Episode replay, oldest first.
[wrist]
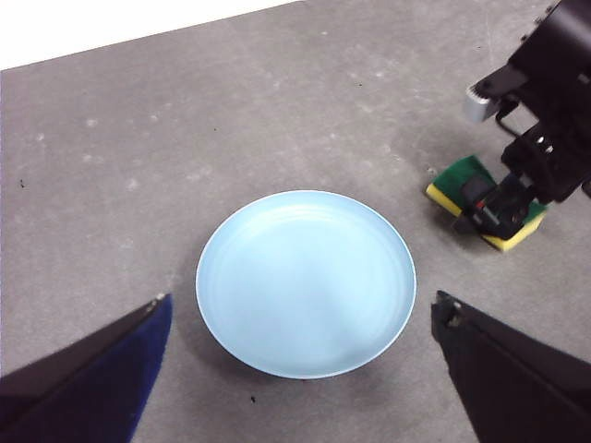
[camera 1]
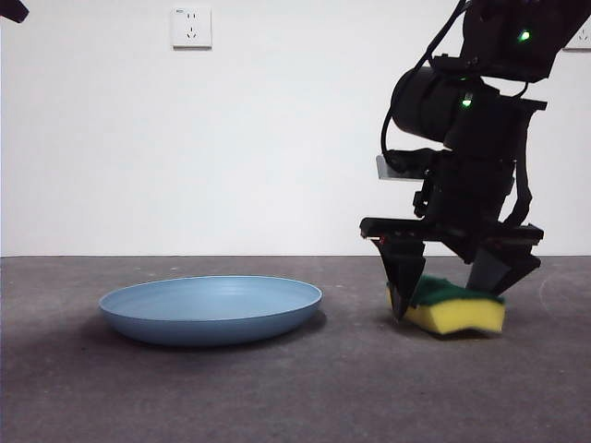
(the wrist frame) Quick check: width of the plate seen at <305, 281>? I'd put it at 198 mm.
